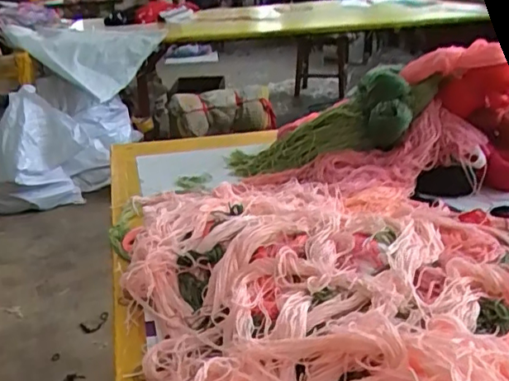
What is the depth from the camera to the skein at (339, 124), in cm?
88.5
